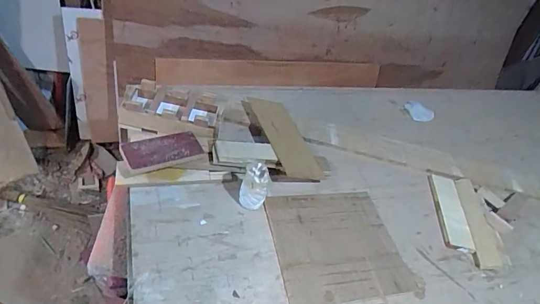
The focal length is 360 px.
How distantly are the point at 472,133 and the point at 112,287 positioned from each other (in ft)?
4.477

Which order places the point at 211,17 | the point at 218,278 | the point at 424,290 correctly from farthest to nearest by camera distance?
the point at 211,17 > the point at 424,290 > the point at 218,278

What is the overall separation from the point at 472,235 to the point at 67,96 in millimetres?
1668

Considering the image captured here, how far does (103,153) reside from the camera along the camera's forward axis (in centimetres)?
173.5

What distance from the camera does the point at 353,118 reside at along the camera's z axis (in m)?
1.316

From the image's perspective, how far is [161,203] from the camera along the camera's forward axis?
0.861 meters

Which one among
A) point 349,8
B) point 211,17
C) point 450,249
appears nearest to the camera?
point 450,249

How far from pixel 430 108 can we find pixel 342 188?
2.197 feet

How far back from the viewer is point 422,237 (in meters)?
0.962

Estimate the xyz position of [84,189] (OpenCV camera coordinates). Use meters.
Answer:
(-0.834, 0.168, 1.635)

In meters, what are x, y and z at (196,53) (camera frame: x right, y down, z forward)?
(-0.312, -0.418, 1.542)

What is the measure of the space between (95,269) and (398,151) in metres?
0.935

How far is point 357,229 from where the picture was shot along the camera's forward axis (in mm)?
926

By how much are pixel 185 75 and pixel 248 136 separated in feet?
2.039

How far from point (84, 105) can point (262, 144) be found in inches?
41.19

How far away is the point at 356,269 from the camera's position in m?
0.847

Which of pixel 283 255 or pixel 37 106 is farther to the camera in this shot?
pixel 37 106

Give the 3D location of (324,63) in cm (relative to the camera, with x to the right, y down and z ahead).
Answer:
(28.9, -46.5, 191.9)

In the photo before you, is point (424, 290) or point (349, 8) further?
point (349, 8)

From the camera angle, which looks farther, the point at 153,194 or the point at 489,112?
the point at 489,112

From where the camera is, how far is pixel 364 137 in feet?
3.971

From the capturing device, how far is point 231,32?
62.22 inches

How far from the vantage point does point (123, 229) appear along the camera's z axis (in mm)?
905
